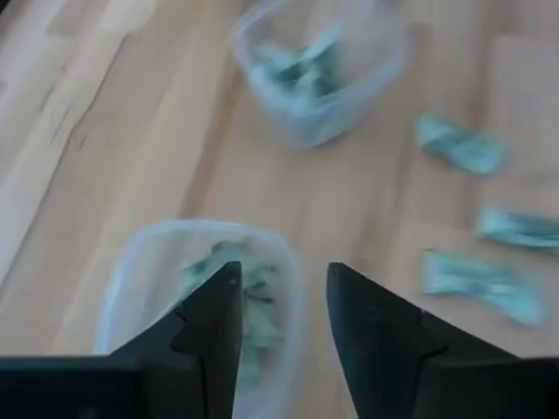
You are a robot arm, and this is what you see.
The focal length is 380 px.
Of the point at (156, 63) and the point at (465, 160), the one nearer the lens is the point at (465, 160).
The depth of the point at (337, 182) is 24 cm.
Comparing how far the point at (82, 318) and the point at (14, 185) are from the camera, the farther is the point at (14, 185).
